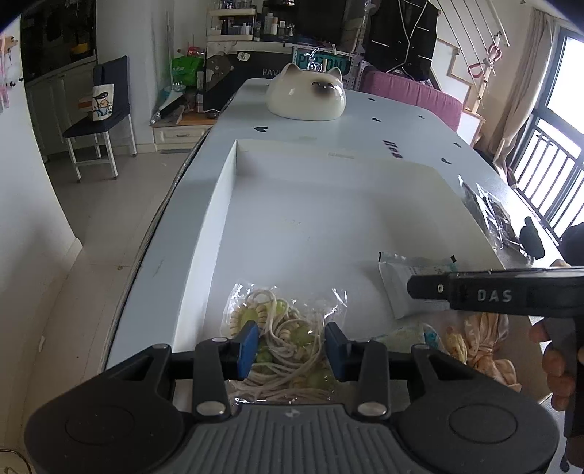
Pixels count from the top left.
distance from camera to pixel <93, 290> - 102.6 cm
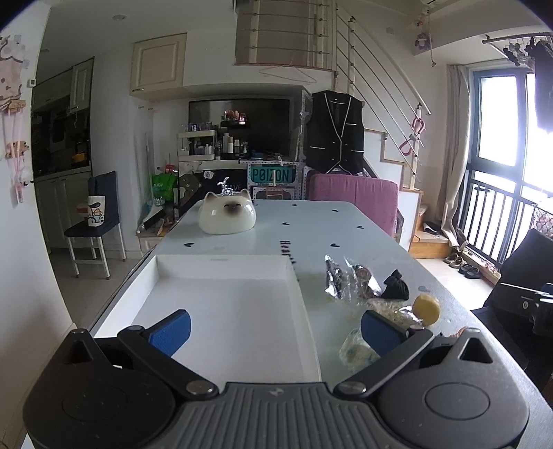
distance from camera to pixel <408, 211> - 218.1 cm
